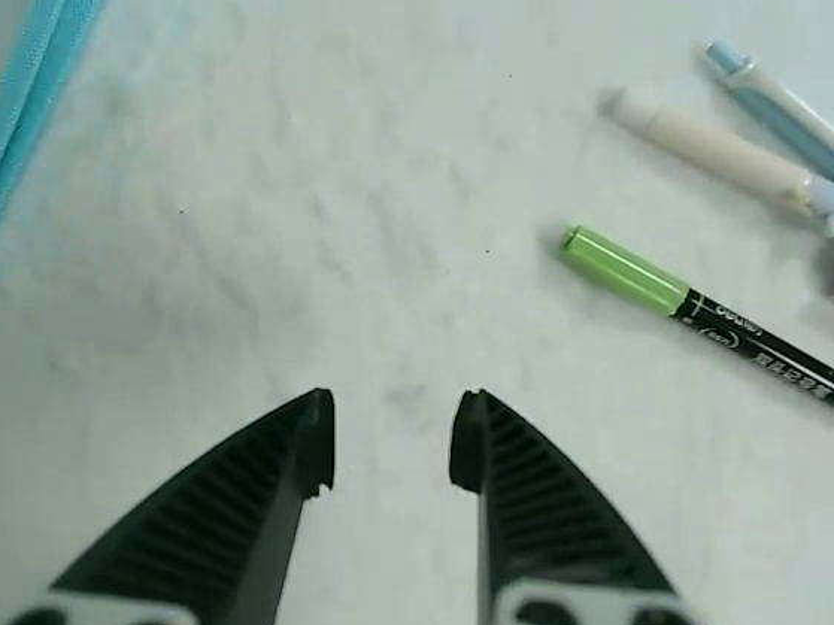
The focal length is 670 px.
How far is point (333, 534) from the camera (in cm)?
21.8
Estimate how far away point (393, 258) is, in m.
0.227
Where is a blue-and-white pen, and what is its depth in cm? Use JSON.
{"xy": [775, 94], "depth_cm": 22.7}
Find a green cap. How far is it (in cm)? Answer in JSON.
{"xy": [628, 272], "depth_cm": 21.1}
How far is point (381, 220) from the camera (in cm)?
22.9
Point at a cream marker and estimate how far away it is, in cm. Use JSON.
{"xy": [707, 148], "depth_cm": 22.5}
